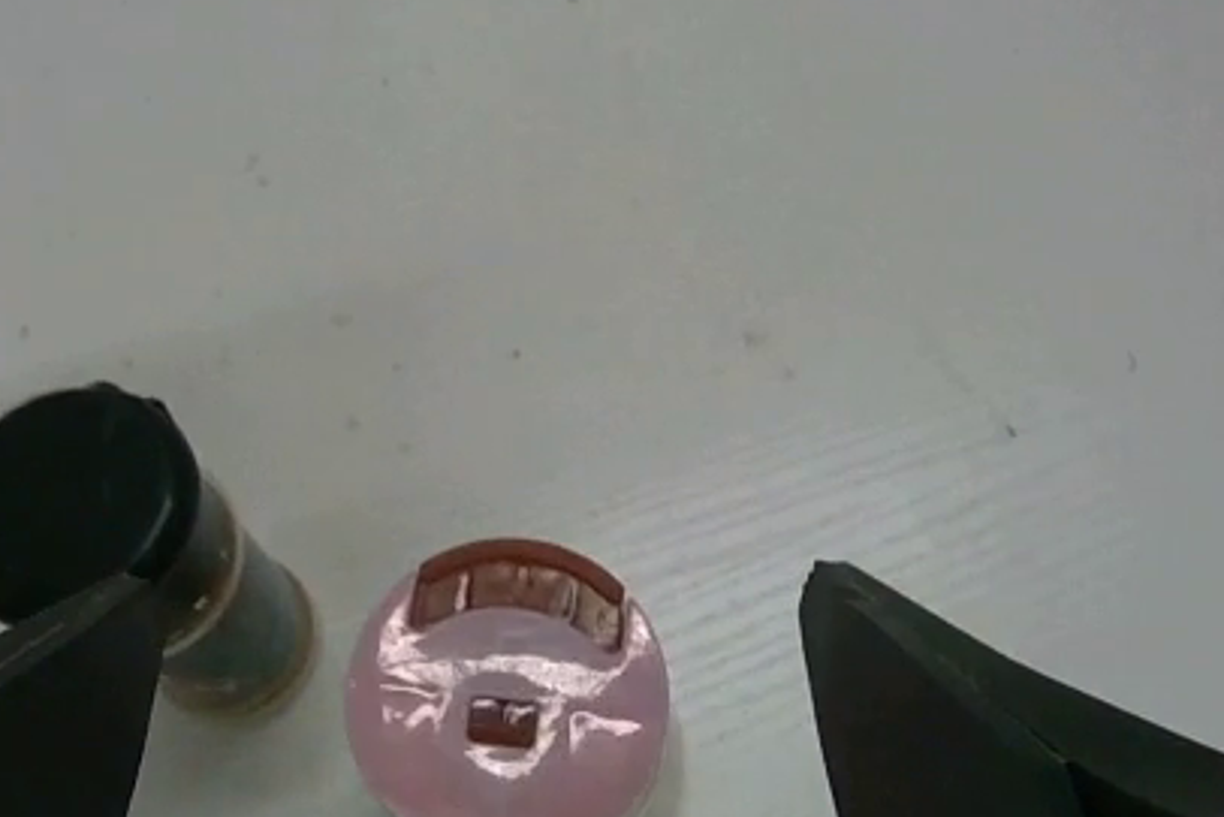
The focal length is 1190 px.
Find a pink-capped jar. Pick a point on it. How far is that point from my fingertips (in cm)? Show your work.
Where the fingertips would meet: at (478, 598), depth ~ 14.9 cm
Pink-capped jar: at (507, 706), depth ~ 16.9 cm
Ahead = object depth - fingertip depth = 16.9 - 14.9 = 2.0 cm
Right of the fingertips ~ 0.4 cm
Down from the fingertips ~ 1.8 cm
Straight-line distance = sqrt(ahead**2 + right**2 + down**2) = sqrt(2.0**2 + 0.4**2 + 1.8**2) = 2.7 cm
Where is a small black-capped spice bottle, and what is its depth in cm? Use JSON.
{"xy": [79, 492], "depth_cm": 18.6}
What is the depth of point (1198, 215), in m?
0.316
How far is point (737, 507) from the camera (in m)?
0.290
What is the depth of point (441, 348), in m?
0.310
